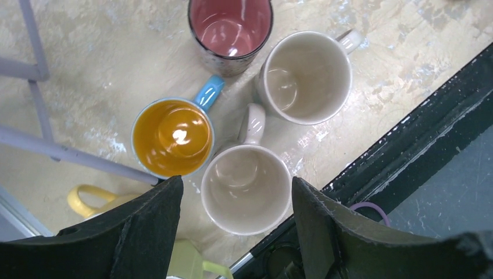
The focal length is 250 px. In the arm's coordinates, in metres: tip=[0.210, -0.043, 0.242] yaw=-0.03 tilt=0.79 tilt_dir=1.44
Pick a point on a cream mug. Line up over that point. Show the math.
Cream mug: pixel (246, 188)
Going straight down, the gripper lands at: (228, 148)
Offset right in the picture: about 0.028 m
Offset up in the picture: about -0.059 m
Picture right, in the arm's axes = (cos(yaw), sin(yaw)) = (cos(-0.03), sin(-0.03)) = (1.000, -0.030)
Picture up, in the arm's axes = (-sin(yaw), cos(yaw)) = (0.030, 1.000)
Move = offset right * picture right + offset up * picture up = 0.028 * (1.000, -0.030) + (-0.059) * (0.030, 1.000) = (0.026, -0.060) m
Target = tip + move = (0.210, -0.043) + (0.026, -0.060) = (0.236, -0.103) m
Distance to move = sqrt(0.026^2 + (-0.060)^2) = 0.065 m
Lined up before the move (within 0.02 m)? 0.065 >= 0.02, so no
